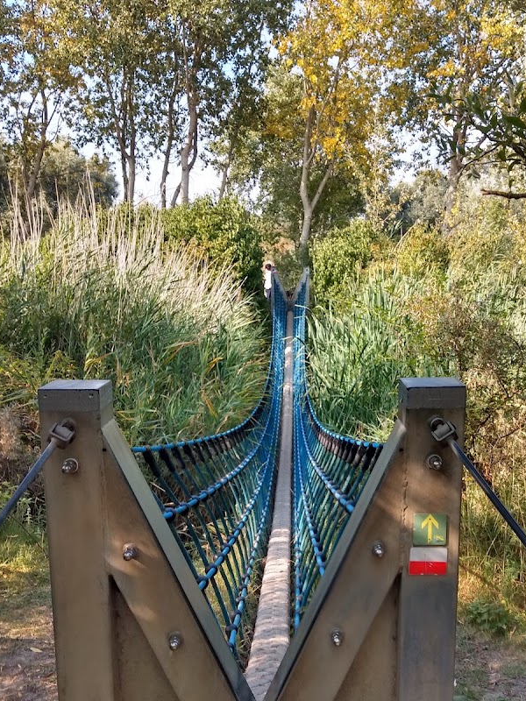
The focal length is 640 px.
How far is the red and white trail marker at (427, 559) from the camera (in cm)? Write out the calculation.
Edges: (408, 561), (447, 561)
True size across the line of sight ≈ 6.2 cm
Size in the image = 447 - 408 = 39 px
Distance = focal length · true size / size in the image = 640 · 6.2 / 39 = 101.7 cm
